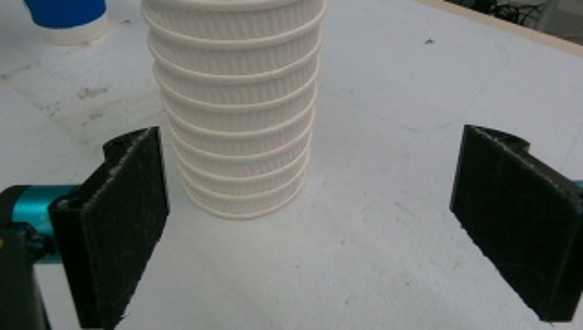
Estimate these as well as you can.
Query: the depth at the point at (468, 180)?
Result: 10.4 cm.
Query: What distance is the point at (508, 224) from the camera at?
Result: 8.9 cm.
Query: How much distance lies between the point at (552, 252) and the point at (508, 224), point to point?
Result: 1.2 cm.
